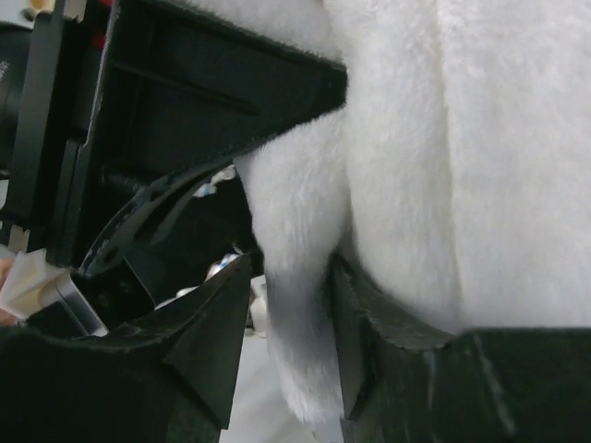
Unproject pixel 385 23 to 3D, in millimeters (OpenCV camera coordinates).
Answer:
(25, -59, 109)

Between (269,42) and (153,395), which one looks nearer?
(153,395)

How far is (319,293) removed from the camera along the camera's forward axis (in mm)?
144

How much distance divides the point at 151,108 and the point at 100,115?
0.062ft

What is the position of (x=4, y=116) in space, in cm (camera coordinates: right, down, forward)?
(-10.7, -3.7, 12.8)

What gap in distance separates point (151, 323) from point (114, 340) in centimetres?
1.5

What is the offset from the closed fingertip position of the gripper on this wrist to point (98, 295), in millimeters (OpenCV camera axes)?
(-96, 19, 29)

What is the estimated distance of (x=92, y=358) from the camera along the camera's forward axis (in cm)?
4.4

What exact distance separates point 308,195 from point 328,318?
5.2 centimetres

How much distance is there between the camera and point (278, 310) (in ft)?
0.479

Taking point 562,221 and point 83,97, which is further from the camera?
point 83,97

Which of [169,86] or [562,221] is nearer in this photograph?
[562,221]

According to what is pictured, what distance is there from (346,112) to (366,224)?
4.0 cm

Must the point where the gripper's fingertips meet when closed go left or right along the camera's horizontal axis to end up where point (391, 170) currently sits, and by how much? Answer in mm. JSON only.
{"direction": "right", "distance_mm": 33}

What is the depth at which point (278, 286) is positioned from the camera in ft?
0.469

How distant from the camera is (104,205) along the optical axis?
137 mm

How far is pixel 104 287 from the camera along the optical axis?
186mm

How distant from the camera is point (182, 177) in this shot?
13.4cm

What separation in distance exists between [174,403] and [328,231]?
8.0 cm

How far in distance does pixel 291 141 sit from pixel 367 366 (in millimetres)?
84

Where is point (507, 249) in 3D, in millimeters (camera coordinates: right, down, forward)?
(57, 8, 100)

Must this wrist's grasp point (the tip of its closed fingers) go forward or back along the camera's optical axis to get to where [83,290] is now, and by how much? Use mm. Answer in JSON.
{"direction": "forward", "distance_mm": 22}

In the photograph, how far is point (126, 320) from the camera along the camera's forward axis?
0.607ft

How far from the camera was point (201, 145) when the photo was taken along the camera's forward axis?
13.4cm

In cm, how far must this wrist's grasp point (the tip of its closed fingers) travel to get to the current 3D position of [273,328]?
2.7

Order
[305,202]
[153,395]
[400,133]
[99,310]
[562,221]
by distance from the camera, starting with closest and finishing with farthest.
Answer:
[153,395] < [562,221] < [400,133] < [305,202] < [99,310]

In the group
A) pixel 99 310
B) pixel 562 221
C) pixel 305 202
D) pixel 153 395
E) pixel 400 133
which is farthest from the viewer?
pixel 99 310
